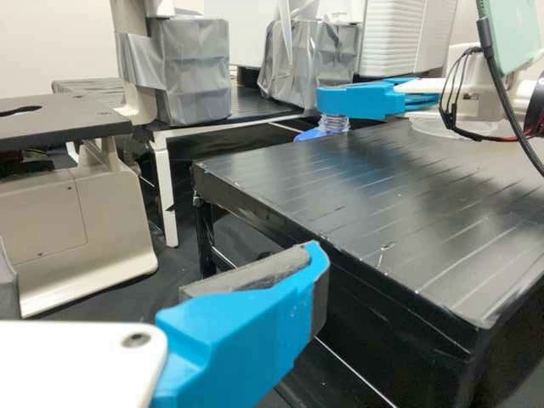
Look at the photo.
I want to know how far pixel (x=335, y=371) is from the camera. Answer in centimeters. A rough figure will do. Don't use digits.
Twenty-five centimetres
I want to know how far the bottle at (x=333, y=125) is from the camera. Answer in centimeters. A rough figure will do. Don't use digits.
Forty-five centimetres
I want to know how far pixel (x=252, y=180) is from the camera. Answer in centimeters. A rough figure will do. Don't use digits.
Twenty-eight centimetres
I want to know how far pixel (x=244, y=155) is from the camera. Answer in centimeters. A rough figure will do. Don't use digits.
Thirty-three centimetres
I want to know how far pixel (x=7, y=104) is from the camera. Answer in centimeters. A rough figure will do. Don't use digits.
Forty centimetres
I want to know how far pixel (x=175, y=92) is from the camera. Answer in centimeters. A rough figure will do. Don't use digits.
Forty-one centimetres
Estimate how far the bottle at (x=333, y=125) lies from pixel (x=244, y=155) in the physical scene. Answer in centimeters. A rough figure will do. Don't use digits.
Seventeen centimetres
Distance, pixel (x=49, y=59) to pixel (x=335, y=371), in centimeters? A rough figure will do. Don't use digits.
Ninety centimetres
